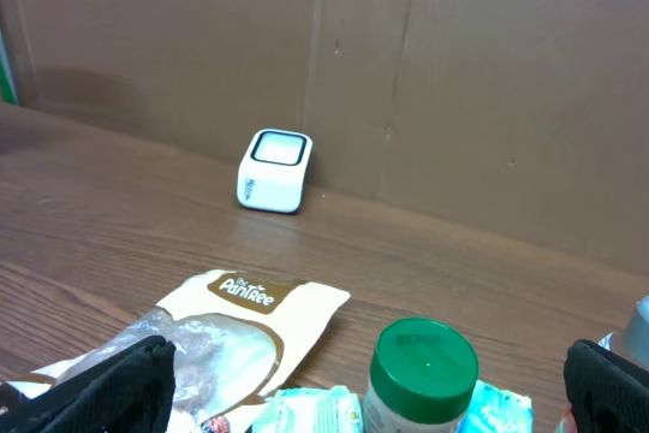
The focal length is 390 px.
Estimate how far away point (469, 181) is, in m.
0.599
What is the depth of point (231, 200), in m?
0.573
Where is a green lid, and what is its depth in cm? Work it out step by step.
Pixel: (423, 377)
Opposite edges: (374, 354), (472, 387)
Span in the image = √((472 − 374)² + (387 − 354)²) = 103 px
Physical span ≈ 5.9 cm
Distance from the camera = focal length × physical span ÷ span in the image = 390 × 5.9 ÷ 103 = 22.3 cm
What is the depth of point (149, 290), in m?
0.370
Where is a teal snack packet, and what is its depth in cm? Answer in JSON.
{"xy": [500, 414], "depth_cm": 27.5}
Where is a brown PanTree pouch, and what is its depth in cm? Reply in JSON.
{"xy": [242, 320], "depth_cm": 31.0}
